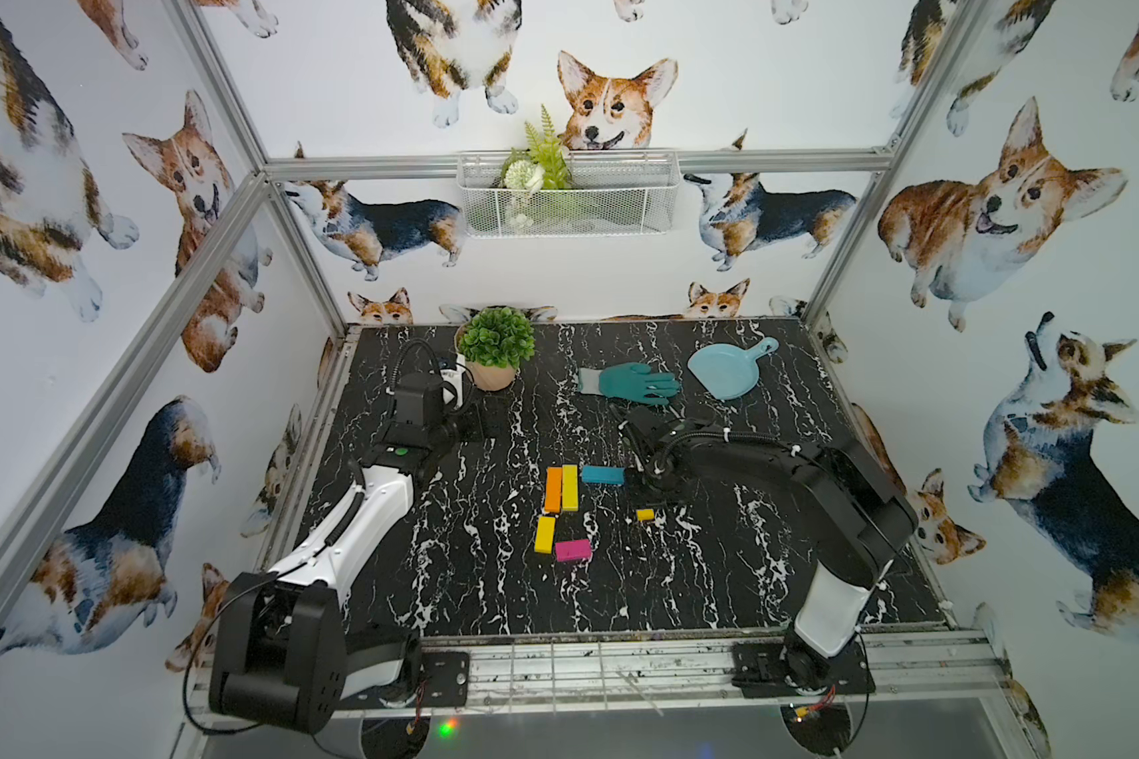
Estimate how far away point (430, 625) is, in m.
0.808
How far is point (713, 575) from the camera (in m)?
0.853
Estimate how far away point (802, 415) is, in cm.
107.0
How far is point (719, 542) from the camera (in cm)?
89.0
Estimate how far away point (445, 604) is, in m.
0.828
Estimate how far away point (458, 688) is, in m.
0.744
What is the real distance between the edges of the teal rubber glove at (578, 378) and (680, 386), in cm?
22.9
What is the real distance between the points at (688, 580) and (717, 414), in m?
0.364
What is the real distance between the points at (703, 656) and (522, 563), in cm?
32.4
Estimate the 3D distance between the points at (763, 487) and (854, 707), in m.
0.436
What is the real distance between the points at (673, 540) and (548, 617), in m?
0.257
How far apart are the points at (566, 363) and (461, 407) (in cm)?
47.7
